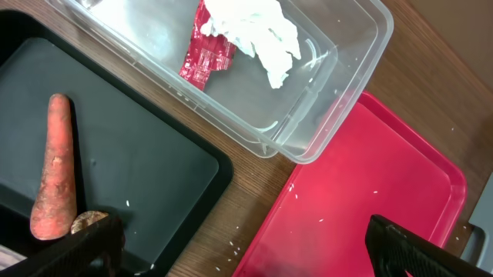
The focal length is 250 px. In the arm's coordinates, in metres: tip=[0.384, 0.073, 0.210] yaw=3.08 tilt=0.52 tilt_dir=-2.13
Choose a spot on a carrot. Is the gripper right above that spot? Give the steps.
Carrot: at (54, 212)
Going straight down, the gripper lands at: (199, 165)
Gap right in the picture ≈ -0.141 m
Gap up in the picture ≈ -0.040 m
Picture right, in the arm's axes = (cos(yaw), sin(yaw)) = (cos(3.08), sin(3.08)) = (-0.998, 0.062)
Picture up, in the arm's axes = (-sin(yaw), cos(yaw)) = (-0.062, -0.998)
Move = gap right · picture right + gap up · picture up = -0.141 · (-0.998, 0.062) + (-0.040) · (-0.062, -0.998) = (0.143, 0.031) m
Goal = tip + move = (0.384, 0.073) + (0.143, 0.031) = (0.527, 0.104) m
Distance to move = √(0.143² + 0.031²) = 0.146 m
Lined up (within 0.02 m)? 0.146 ≥ 0.02, so no
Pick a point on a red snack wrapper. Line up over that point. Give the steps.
Red snack wrapper: at (211, 51)
Going straight down, the gripper lands at: (199, 165)
Gap right in the picture ≈ 0.010 m
Gap up in the picture ≈ 0.133 m
Picture right, in the arm's axes = (cos(yaw), sin(yaw)) = (cos(3.08), sin(3.08)) = (-0.998, 0.062)
Picture up, in the arm's axes = (-sin(yaw), cos(yaw)) = (-0.062, -0.998)
Move = gap right · picture right + gap up · picture up = 0.010 · (-0.998, 0.062) + 0.133 · (-0.062, -0.998) = (-0.018, -0.132) m
Goal = tip + move = (0.384, 0.073) + (-0.018, -0.132) = (0.366, -0.059) m
Distance to move = √((-0.018)² + (-0.132)²) = 0.133 m
Lined up before the move (within 0.02 m)? 0.133 ≥ 0.02, so no
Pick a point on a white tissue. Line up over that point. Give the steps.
White tissue: at (249, 20)
Going straight down, the gripper lands at: (199, 165)
Gap right in the picture ≈ 0.050 m
Gap up in the picture ≈ 0.167 m
Picture right, in the arm's axes = (cos(yaw), sin(yaw)) = (cos(3.08), sin(3.08)) = (-0.998, 0.062)
Picture up, in the arm's axes = (-sin(yaw), cos(yaw)) = (-0.062, -0.998)
Move = gap right · picture right + gap up · picture up = 0.050 · (-0.998, 0.062) + 0.167 · (-0.062, -0.998) = (-0.060, -0.164) m
Goal = tip + move = (0.384, 0.073) + (-0.060, -0.164) = (0.324, -0.091) m
Distance to move = √((-0.060)² + (-0.164)²) = 0.175 m
Lined up before the move (within 0.02 m)? 0.175 ≥ 0.02, so no
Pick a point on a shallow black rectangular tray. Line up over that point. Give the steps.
Shallow black rectangular tray: at (148, 164)
Going straight down, the gripper lands at: (199, 165)
Gap right in the picture ≈ -0.059 m
Gap up in the picture ≈ 0.002 m
Picture right, in the arm's axes = (cos(yaw), sin(yaw)) = (cos(3.08), sin(3.08)) = (-0.998, 0.062)
Picture up, in the arm's axes = (-sin(yaw), cos(yaw)) = (-0.062, -0.998)
Move = gap right · picture right + gap up · picture up = -0.059 · (-0.998, 0.062) + 0.002 · (-0.062, -0.998) = (0.059, -0.006) m
Goal = tip + move = (0.384, 0.073) + (0.059, -0.006) = (0.443, 0.067) m
Distance to move = √(0.059² + (-0.006)²) = 0.059 m
Lined up before the move (within 0.02 m)? 0.059 ≥ 0.02, so no
